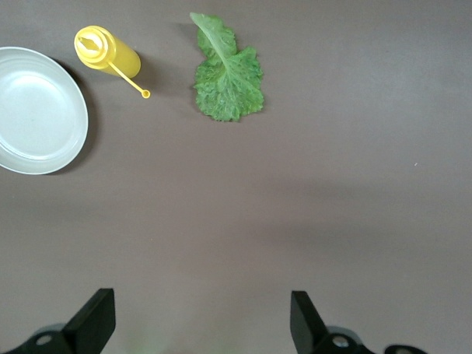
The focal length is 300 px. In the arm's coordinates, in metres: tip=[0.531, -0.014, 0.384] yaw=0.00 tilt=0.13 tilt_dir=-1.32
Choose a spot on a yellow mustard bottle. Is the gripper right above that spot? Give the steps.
Yellow mustard bottle: at (101, 50)
Spot straight below the gripper: (209, 169)
Error right in the picture ≈ -0.119 m
Error up in the picture ≈ 0.170 m
Picture right, in the arm's axes = (cos(yaw), sin(yaw)) = (cos(0.00), sin(0.00)) = (1.000, 0.000)
Picture up, in the arm's axes = (-sin(yaw), cos(yaw)) = (0.000, 1.000)
Move = error right * picture right + error up * picture up = -0.119 * (1.000, 0.000) + 0.170 * (0.000, 1.000) = (-0.119, 0.170) m
New position = tip + move = (0.531, -0.014) + (-0.119, 0.170) = (0.412, 0.156) m
Length of the move = sqrt((-0.119)^2 + 0.170^2) = 0.208 m
Lined up (within 0.02 m)? 0.208 >= 0.02, so no
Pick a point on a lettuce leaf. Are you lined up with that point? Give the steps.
Lettuce leaf: at (229, 77)
Spot straight below the gripper: (209, 169)
Error right in the picture ≈ 0.035 m
Error up in the picture ≈ 0.153 m
Picture right, in the arm's axes = (cos(yaw), sin(yaw)) = (cos(0.00), sin(0.00)) = (1.000, 0.000)
Picture up, in the arm's axes = (-sin(yaw), cos(yaw)) = (0.000, 1.000)
Move = error right * picture right + error up * picture up = 0.035 * (1.000, 0.000) + 0.153 * (0.000, 1.000) = (0.035, 0.153) m
New position = tip + move = (0.531, -0.014) + (0.035, 0.153) = (0.566, 0.139) m
Length of the move = sqrt(0.035^2 + 0.153^2) = 0.157 m
Lined up (within 0.02 m)? 0.157 >= 0.02, so no
